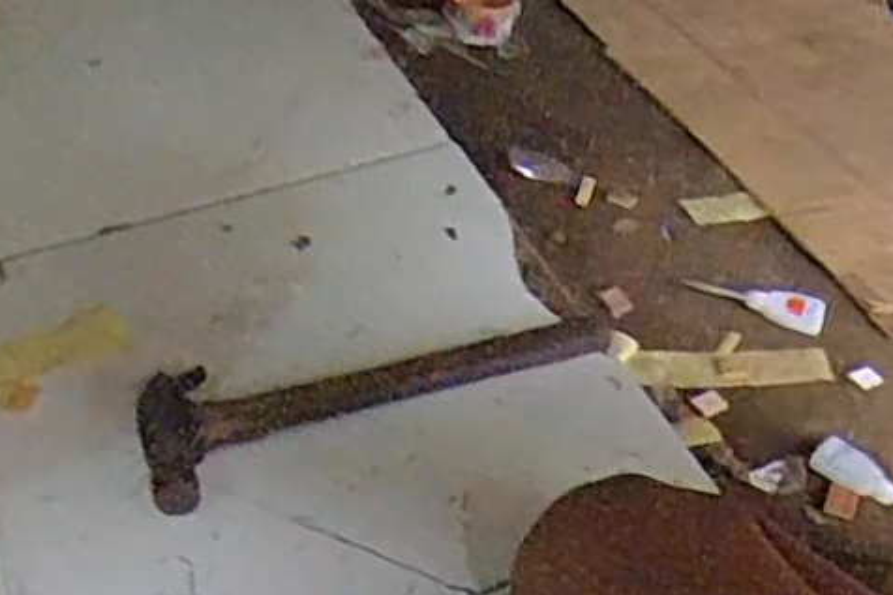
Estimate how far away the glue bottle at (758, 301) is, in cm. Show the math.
Endpoints: (682, 279), (823, 323)
Real span ≈ 12.5 cm
Span in the image = sqrt((823 - 682)^2 + (323 - 279)^2) = 148 px
Focal length ≈ 1110 px
Depth = focal length * real span / span in the image = 1110 * 12.5 / 148 = 93.8 cm
